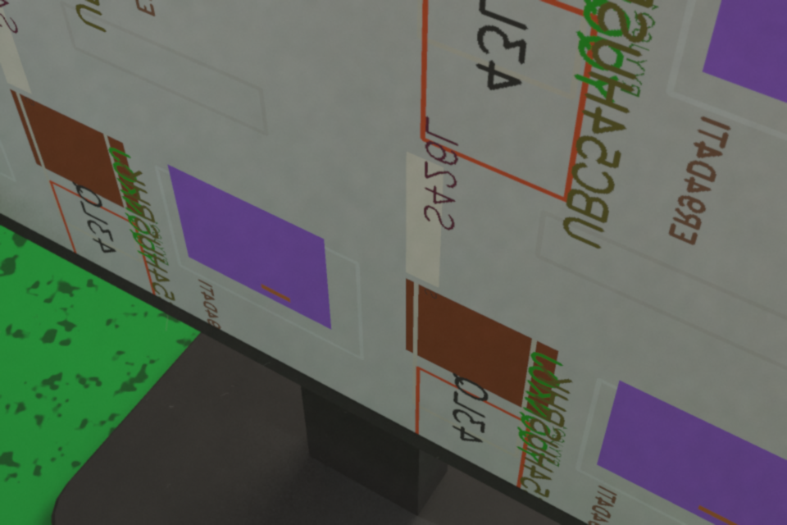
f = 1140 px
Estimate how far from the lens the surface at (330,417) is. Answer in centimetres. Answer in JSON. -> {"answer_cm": 45.8}
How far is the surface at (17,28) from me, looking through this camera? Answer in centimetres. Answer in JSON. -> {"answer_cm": 36.3}
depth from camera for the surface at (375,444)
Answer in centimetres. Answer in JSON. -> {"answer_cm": 45.2}
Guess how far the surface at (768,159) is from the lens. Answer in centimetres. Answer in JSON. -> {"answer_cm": 23.5}
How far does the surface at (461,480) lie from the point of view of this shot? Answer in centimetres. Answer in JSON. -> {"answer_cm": 48.9}
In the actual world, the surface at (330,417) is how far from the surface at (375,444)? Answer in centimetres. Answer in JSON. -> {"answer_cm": 2.1}
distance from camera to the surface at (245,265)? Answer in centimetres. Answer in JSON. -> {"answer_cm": 38.8}
